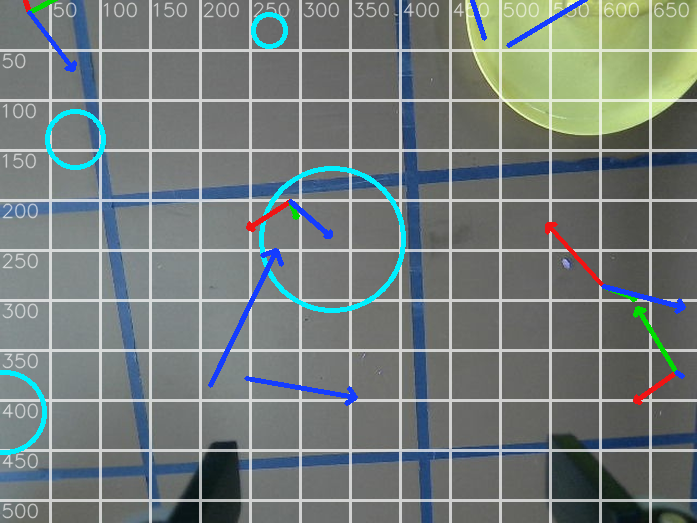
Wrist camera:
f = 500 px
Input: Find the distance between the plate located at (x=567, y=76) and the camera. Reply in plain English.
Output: That's 37.6 cm.
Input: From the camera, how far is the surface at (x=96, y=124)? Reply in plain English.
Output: Looks like 39.5 cm.
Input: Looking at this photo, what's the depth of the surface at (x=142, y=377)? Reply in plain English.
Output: Its depth is about 43.7 cm.
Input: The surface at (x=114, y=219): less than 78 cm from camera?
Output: Yes.
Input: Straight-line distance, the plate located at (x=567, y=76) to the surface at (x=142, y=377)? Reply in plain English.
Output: They're about 42.3 cm apart.
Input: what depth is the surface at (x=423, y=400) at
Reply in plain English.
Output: Roughly 43.5 cm from the viewpoint.
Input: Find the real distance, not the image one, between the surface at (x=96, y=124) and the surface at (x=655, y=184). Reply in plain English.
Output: Best guess: 44.1 cm.
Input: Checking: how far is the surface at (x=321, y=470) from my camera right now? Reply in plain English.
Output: 45.1 cm or so.
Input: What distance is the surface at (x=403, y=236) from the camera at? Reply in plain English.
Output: About 40.7 cm.
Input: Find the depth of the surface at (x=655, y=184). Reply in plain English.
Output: The depth is 39.4 cm.
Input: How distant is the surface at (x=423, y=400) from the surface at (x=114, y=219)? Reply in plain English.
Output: roughly 29.8 cm
